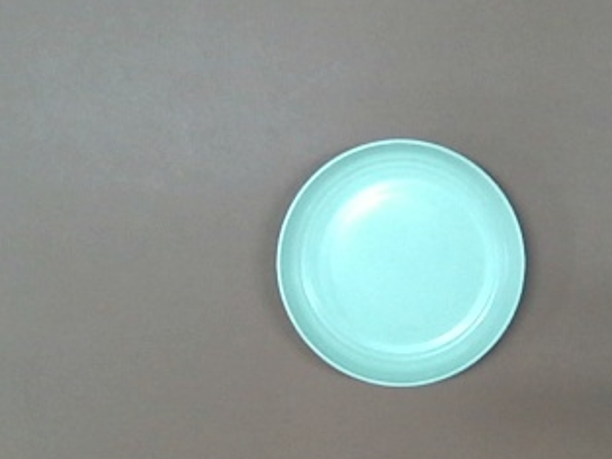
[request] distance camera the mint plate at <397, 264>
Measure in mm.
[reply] approximately 626mm
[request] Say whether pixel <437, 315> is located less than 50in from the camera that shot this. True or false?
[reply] true
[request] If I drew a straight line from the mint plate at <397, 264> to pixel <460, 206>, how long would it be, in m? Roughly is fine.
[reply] approximately 0.07m
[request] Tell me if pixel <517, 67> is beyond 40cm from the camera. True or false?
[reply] true
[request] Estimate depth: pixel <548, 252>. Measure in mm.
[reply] approximately 610mm
